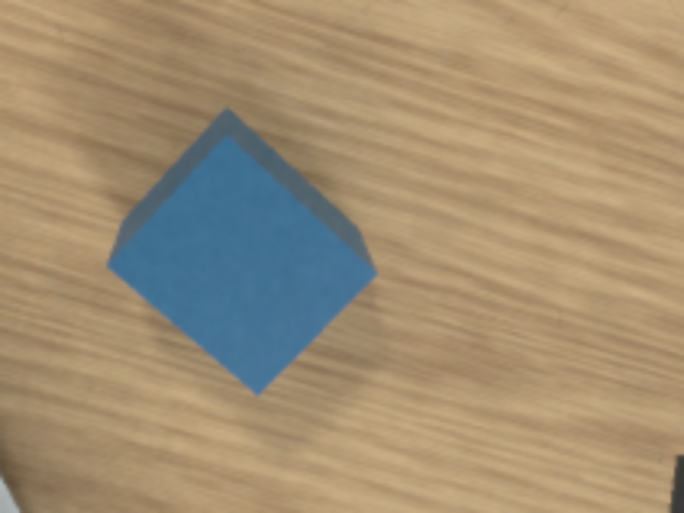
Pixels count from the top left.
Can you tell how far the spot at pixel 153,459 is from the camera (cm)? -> Roughly 28.1 cm
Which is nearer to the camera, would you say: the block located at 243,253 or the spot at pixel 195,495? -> The block located at 243,253
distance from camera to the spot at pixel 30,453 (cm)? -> Roughly 27.8 cm
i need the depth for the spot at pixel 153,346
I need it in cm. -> Roughly 27.4 cm
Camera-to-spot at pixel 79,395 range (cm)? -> Roughly 27.6 cm
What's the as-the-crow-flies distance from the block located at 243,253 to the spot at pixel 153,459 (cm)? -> Roughly 7.0 cm
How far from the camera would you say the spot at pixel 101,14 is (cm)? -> Roughly 25.7 cm
